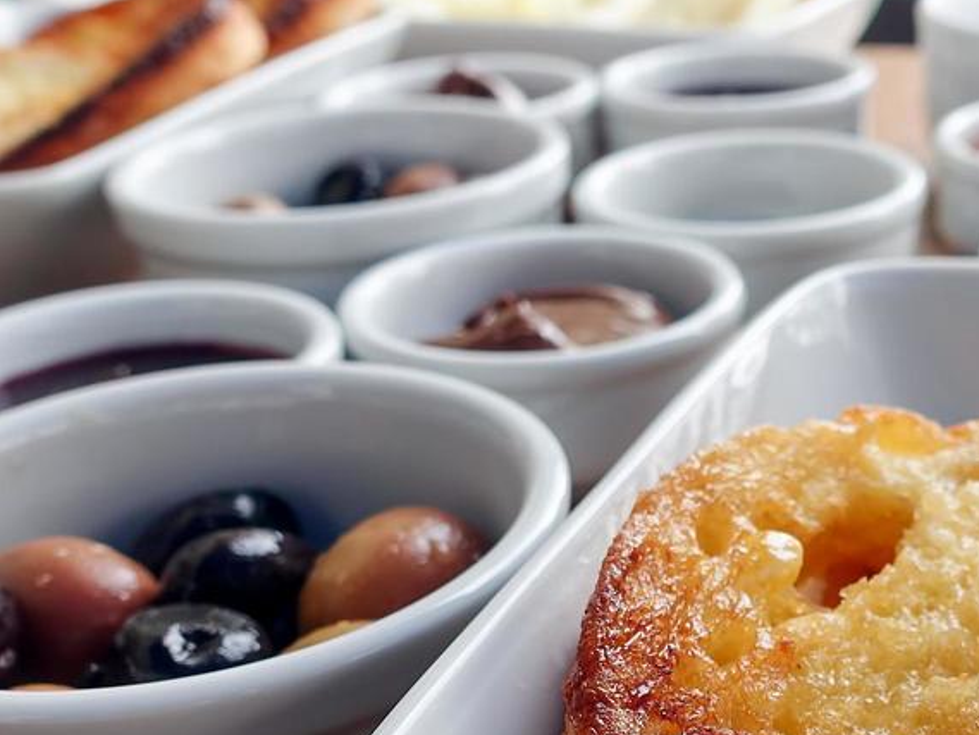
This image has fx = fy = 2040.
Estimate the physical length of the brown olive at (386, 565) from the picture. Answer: 2.3 centimeters
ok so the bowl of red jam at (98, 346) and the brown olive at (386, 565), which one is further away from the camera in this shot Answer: the bowl of red jam
